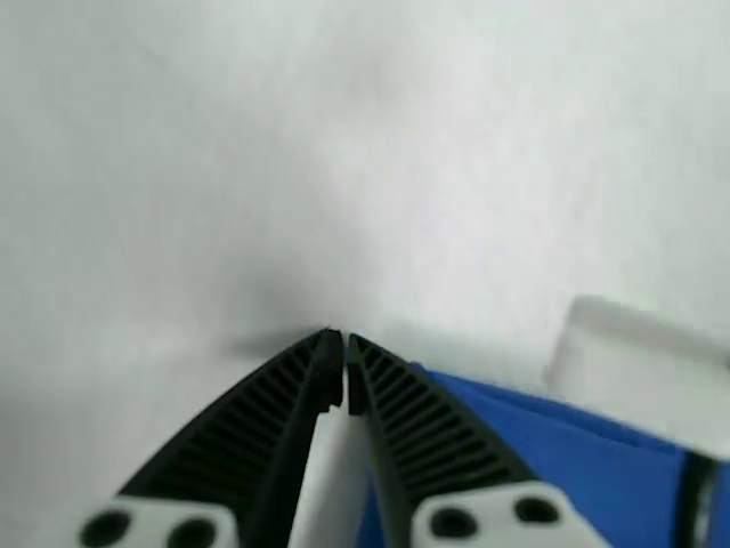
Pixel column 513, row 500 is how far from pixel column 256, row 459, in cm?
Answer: ~4 cm
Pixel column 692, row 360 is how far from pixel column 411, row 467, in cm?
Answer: ~9 cm
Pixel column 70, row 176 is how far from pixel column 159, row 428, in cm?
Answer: ~6 cm
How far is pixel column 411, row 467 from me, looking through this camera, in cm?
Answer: ~9 cm
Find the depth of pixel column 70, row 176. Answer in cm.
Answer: ~11 cm
